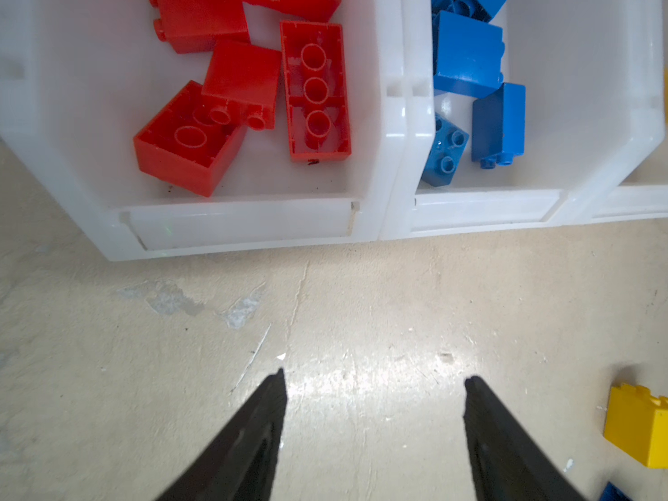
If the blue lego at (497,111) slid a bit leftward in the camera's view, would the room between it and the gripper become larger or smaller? smaller
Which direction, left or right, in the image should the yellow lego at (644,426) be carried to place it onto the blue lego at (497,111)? left
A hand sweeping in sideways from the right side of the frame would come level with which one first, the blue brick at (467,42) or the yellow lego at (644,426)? the yellow lego
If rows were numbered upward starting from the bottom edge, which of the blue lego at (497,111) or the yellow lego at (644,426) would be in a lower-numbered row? the yellow lego
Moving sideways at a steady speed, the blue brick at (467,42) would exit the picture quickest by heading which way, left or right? right
